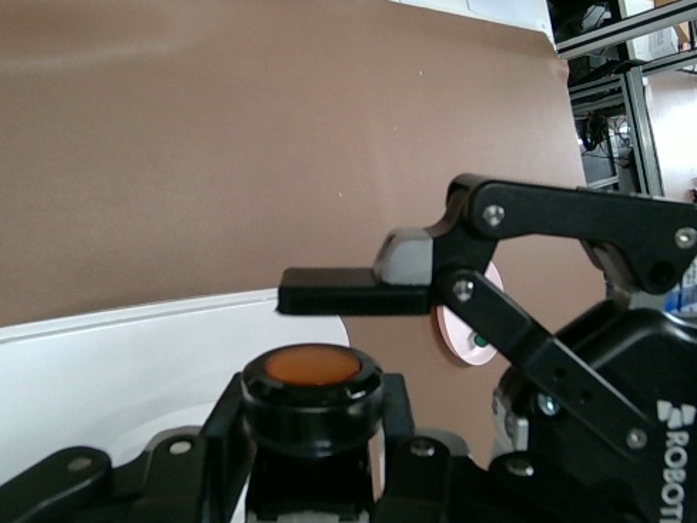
If I add a logo on one half, which half keeps it off the part of the box at pixel column 104, row 365, left or right? -> right
A person stands in front of the camera, facing it. Which of their hands, right or left, is nearer to the box at pixel column 104, row 365? -> right
